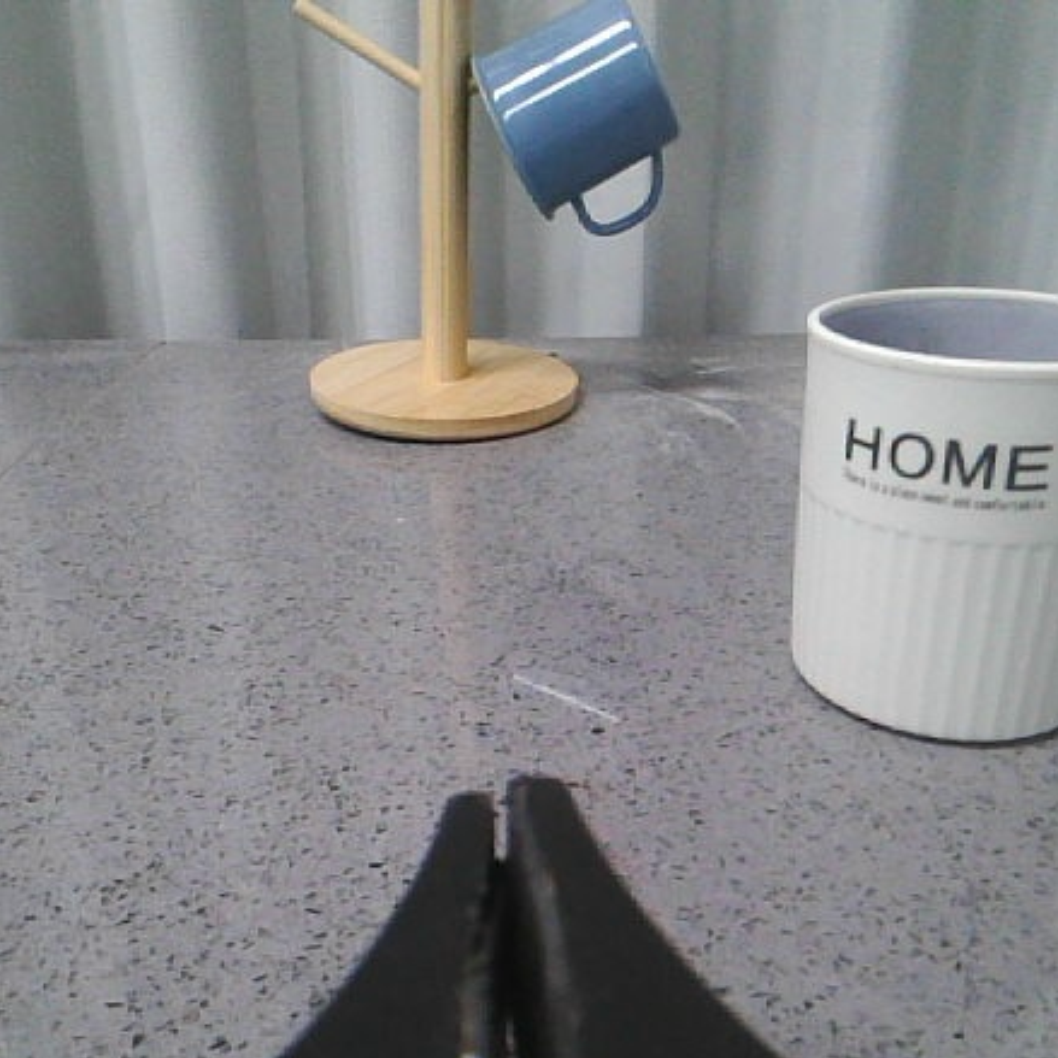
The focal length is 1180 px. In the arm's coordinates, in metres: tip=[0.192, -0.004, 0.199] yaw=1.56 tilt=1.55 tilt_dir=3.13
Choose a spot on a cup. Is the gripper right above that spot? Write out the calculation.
Cup: pixel (977, 512)
Where the gripper would land: below the image
Gap right in the image ≈ 0.105 m
Gap up in the image ≈ 0.158 m
Image right, in the arm's axes = (cos(yaw), sin(yaw)) = (cos(1.56), sin(1.56)) = (0.011, 1.000)
Image up, in the arm's axes = (-sin(yaw), cos(yaw)) = (-1.000, 0.011)
Move = gap right × image right + gap up × image up = 0.105 × (0.011, 1.000) + 0.158 × (-1.000, 0.011) = (-0.157, 0.107) m
Target = tip + move = (0.192, -0.004) + (-0.157, 0.107) = (0.035, 0.103) m
Length of the move = √((-0.157)² + 0.107²) = 0.190 m
Lined up (within 0.02 m)? 0.190 ≥ 0.02, so no
